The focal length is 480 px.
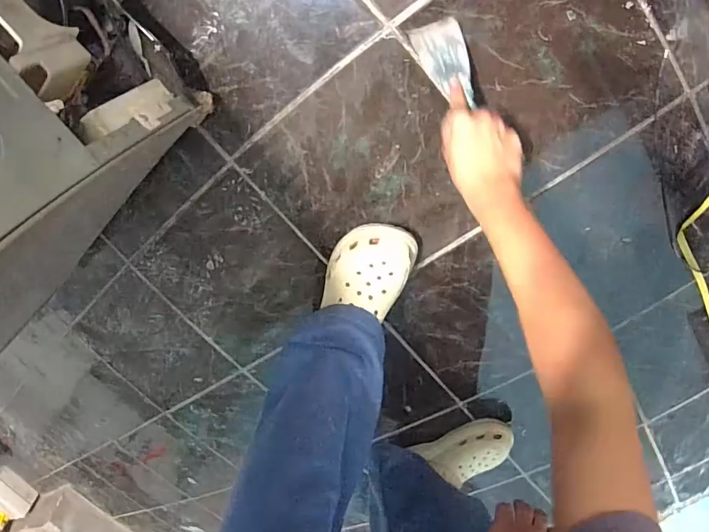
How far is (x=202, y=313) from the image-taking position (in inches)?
33.27

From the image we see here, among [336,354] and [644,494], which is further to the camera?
[336,354]

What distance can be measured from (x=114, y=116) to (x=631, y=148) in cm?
66.6

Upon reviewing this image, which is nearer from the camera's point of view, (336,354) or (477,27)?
(477,27)

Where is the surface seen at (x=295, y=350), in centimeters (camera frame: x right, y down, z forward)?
(-7.8, 11.2, 62.9)

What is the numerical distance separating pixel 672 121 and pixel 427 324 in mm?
511

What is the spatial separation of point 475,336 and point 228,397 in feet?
1.699

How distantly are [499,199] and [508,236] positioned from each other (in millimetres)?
47

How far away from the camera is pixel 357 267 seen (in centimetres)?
68.7

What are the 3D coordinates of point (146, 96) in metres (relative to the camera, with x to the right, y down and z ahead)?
(-0.248, -0.205, 0.517)

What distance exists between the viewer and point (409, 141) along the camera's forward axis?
0.637 m

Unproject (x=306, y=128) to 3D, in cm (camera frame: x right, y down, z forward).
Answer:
(-6.5, -19.0, 64.8)

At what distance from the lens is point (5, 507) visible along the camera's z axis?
1447 mm

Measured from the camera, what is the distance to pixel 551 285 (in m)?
0.372

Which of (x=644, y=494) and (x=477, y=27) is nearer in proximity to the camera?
(x=644, y=494)

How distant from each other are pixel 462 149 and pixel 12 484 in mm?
2066

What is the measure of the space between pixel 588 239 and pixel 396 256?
0.302 m

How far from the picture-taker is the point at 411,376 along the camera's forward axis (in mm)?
899

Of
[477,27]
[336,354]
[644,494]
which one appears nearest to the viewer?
[644,494]

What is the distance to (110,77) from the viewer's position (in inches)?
21.97

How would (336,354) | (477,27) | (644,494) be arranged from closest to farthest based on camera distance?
(644,494) → (477,27) → (336,354)

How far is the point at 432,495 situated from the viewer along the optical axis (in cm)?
71.7

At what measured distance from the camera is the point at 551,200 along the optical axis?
0.659 m
